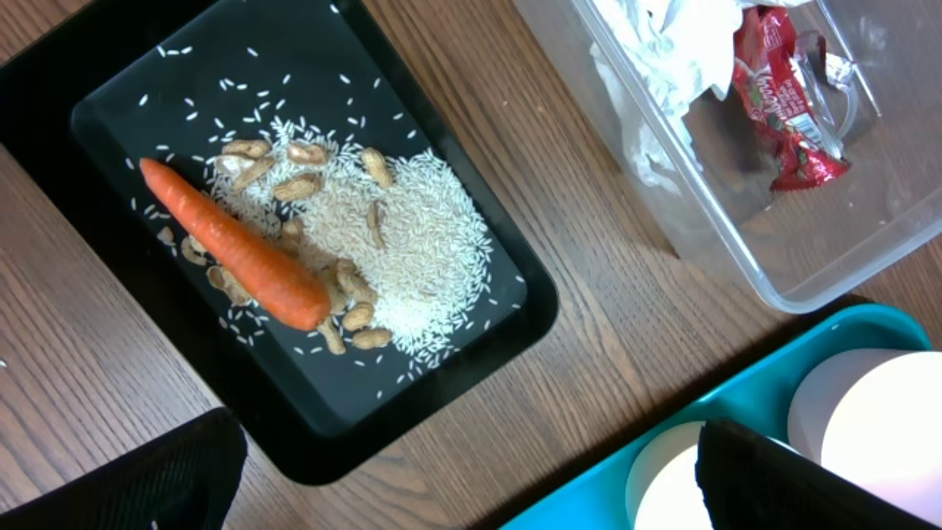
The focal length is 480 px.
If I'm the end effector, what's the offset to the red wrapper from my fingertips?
About 15.7 centimeters to the right, 5.1 centimeters up and 20.1 centimeters forward.
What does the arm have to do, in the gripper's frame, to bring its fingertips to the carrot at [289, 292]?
The fingertips will meet the carrot at [289, 292] after a gripper-frame move of 10.1 centimeters to the left, 5.6 centimeters down and 15.8 centimeters forward.
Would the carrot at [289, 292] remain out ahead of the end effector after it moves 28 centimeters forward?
no
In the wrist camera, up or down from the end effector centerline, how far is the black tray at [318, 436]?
The black tray at [318, 436] is 16.1 centimeters down.
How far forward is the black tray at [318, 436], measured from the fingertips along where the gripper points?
Roughly 15.7 centimeters.
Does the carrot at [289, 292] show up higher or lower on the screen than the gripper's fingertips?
The carrot at [289, 292] is higher in the image.
